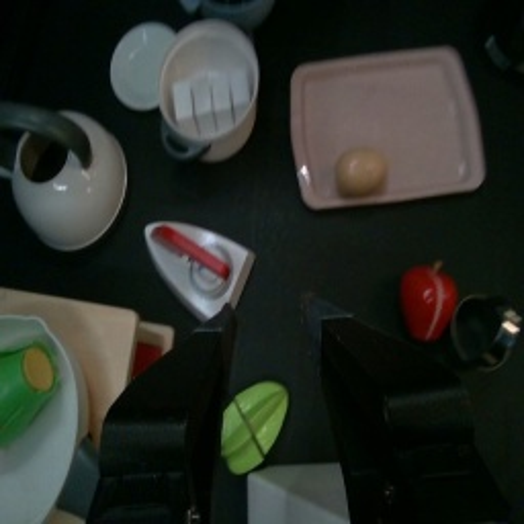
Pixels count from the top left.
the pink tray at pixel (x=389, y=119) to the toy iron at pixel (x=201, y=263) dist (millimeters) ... 275
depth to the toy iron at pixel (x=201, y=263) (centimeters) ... 32
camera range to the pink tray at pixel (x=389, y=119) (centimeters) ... 41
